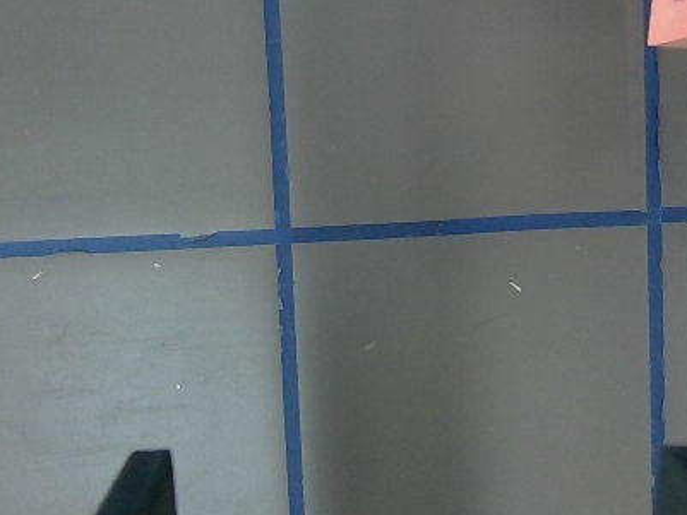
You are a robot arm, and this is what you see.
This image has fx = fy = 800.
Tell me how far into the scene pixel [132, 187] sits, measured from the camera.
Approximately 502 mm.
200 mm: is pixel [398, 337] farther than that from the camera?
yes
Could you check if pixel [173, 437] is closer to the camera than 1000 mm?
yes
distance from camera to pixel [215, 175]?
About 504 mm.
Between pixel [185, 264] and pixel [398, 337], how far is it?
approx 143 mm
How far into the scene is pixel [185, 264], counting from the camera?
Close to 506 mm.
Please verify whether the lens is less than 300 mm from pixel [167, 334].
no
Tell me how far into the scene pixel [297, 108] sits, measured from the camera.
505 mm from the camera.
